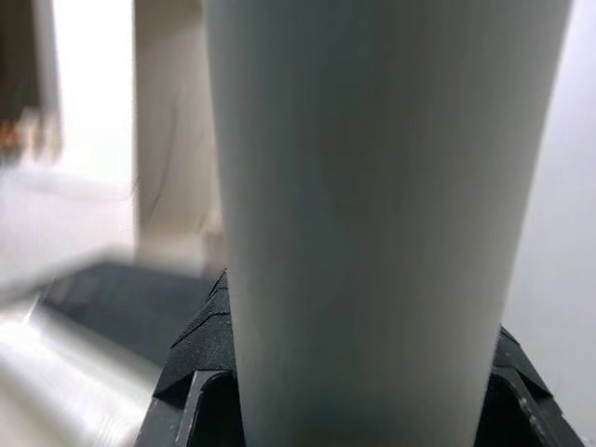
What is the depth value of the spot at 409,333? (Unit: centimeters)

5.2

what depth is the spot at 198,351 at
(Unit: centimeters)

6.5

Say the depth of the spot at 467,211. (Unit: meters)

0.047

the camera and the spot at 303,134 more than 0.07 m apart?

no

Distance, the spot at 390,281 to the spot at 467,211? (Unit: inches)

0.5

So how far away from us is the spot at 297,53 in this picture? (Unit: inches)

1.6

